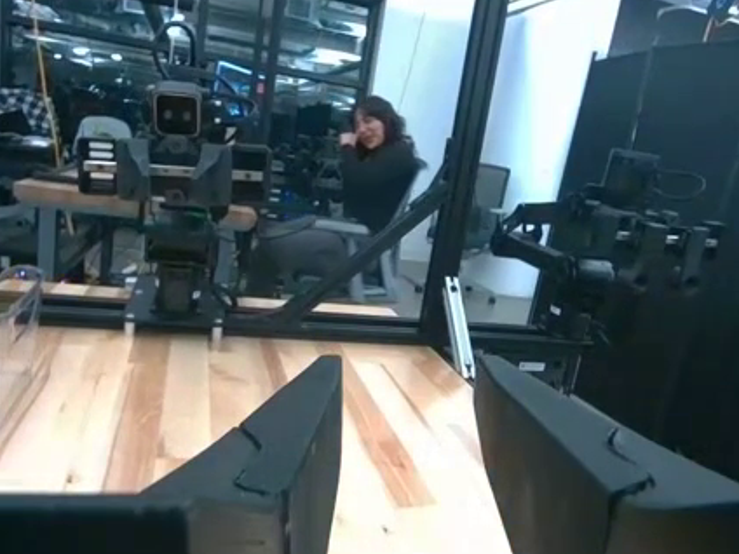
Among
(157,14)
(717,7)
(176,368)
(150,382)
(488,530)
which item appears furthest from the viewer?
(157,14)

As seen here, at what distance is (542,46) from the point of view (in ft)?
11.973

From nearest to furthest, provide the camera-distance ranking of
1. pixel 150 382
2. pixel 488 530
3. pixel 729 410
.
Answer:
1. pixel 488 530
2. pixel 150 382
3. pixel 729 410

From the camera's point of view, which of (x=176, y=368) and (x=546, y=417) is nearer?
(x=546, y=417)

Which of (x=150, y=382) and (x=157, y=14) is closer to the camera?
(x=150, y=382)

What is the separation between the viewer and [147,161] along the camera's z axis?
52.6 centimetres

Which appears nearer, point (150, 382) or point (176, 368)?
point (150, 382)

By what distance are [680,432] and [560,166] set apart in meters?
1.821

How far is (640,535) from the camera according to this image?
55mm

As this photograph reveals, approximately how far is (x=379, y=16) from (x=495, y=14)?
12.228 ft

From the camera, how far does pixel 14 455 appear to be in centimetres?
42.1

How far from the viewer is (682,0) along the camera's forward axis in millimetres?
3094

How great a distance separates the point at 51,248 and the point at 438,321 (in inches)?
62.66

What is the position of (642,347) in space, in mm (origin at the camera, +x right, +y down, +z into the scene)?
(1250, 325, 2593)

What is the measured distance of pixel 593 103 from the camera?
2.957m

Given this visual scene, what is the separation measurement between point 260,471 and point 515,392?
0.142ft

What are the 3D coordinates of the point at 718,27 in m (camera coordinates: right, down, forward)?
(1.813, -1.298, 2.950)

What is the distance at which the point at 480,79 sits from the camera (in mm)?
749

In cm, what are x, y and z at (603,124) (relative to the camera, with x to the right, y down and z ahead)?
(118.5, -77.0, 287.4)

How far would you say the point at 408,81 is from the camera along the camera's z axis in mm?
4053

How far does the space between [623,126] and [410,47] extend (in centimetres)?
182.0

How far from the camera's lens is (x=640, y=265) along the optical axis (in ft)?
2.423

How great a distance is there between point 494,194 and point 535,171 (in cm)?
30.4
